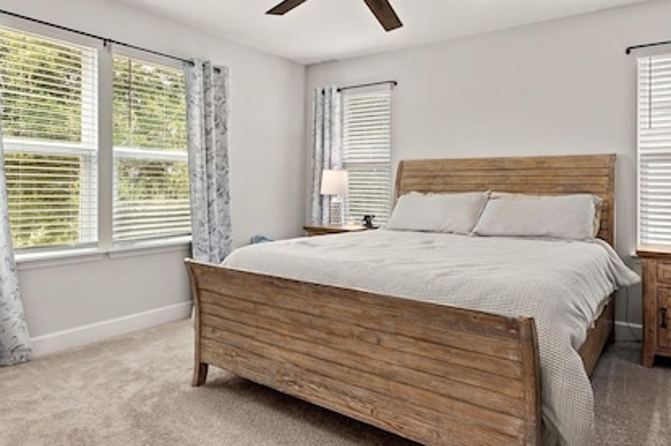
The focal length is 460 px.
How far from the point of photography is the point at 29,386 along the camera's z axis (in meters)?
2.94

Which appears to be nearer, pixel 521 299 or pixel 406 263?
pixel 521 299

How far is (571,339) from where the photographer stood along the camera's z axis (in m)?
1.62

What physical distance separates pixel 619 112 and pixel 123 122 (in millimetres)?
3895

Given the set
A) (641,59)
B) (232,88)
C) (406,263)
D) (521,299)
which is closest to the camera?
(521,299)

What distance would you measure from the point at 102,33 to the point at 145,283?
6.45ft

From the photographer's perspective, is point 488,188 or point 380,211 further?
point 380,211

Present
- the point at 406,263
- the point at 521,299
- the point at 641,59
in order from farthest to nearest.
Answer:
the point at 641,59
the point at 406,263
the point at 521,299

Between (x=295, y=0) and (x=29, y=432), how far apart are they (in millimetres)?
2434

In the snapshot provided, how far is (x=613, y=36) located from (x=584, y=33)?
0.74ft

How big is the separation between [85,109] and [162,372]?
2.02 meters

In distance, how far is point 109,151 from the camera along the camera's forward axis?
12.4 feet

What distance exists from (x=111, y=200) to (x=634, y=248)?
4035mm

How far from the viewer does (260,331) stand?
2491 millimetres

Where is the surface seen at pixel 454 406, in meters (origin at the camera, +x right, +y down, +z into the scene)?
(0.45, 0.68, 1.74)

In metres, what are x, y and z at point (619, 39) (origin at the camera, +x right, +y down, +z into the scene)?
(2.21, -1.42, 3.26)

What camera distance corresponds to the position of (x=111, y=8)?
368 centimetres

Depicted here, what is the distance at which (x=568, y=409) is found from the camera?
1508 mm

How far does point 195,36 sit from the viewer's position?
4.25 m

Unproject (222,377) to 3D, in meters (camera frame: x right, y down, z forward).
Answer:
(-0.65, 0.91, 2.97)

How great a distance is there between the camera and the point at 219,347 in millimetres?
2719

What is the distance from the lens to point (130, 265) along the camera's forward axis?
397 cm
